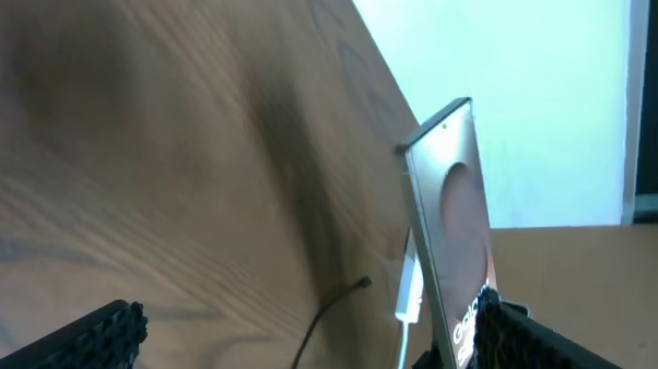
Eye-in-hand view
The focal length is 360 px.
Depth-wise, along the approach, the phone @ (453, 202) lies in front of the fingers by 113 mm.
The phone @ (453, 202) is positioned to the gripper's right.
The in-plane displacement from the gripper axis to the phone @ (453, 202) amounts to 83 mm to the right and 21 mm down.
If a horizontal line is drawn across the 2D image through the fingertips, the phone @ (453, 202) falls above it.
